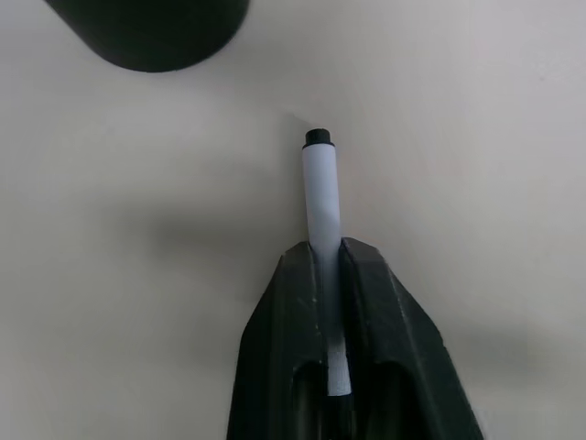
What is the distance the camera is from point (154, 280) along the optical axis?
10.2cm

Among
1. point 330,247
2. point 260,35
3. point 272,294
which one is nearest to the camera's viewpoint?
point 272,294

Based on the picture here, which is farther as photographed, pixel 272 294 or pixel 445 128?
pixel 445 128

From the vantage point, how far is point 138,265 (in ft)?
0.339

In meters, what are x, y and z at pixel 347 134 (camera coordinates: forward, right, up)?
(0.109, 0.016, 0.026)

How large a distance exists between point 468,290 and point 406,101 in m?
0.059

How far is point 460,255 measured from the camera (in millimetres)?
103

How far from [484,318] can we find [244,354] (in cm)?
7.3

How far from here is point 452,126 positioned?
0.362 ft

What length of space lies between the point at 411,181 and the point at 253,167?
0.154ft

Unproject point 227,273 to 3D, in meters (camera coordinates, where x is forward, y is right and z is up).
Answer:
(0.101, -0.018, -0.014)

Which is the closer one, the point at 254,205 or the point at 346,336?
the point at 346,336

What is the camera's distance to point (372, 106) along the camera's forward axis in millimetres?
111

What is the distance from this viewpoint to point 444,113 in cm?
11.1

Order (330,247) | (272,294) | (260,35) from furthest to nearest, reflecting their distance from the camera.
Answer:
(260,35), (330,247), (272,294)

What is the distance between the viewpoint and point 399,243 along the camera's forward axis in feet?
0.335

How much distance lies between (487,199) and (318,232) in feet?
0.176

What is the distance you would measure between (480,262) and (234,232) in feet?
0.232

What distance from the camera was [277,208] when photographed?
0.339 ft

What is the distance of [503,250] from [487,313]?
0.019 m

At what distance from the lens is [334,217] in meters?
0.094

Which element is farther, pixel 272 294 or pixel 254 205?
pixel 254 205

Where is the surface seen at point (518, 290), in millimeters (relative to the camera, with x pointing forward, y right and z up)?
(102, 64, -19)
